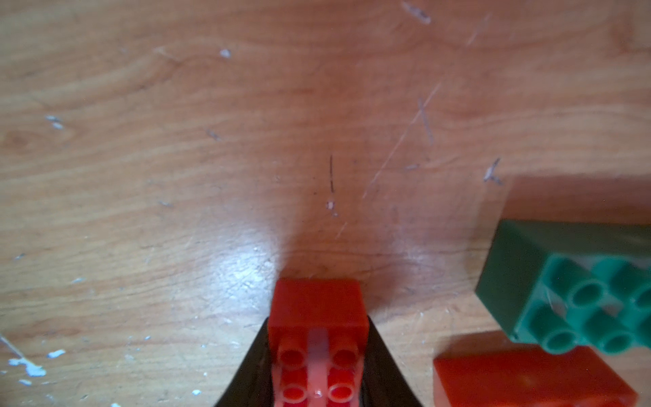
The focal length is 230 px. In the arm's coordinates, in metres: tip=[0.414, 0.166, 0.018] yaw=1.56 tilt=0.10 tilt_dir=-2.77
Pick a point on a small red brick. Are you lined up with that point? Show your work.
Small red brick: at (316, 306)
Going straight down, the gripper lands at: (320, 329)
Error right in the picture ≈ 0.000 m
Error up in the picture ≈ 0.021 m
Picture right, in the arm's axes = (cos(yaw), sin(yaw)) = (cos(1.56), sin(1.56)) = (0.011, 1.000)
Picture up, in the arm's axes = (-sin(yaw), cos(yaw)) = (-1.000, 0.011)
Move = error right × picture right + error up × picture up = 0.000 × (0.011, 1.000) + 0.021 × (-1.000, 0.011) = (-0.021, 0.000) m
New position = tip + move = (0.414, 0.166) + (-0.021, 0.000) = (0.393, 0.166) m
Length of the move = √((-0.021)² + 0.000²) = 0.021 m
Lined up (within 0.02 m)? 0.021 ≥ 0.02, so no
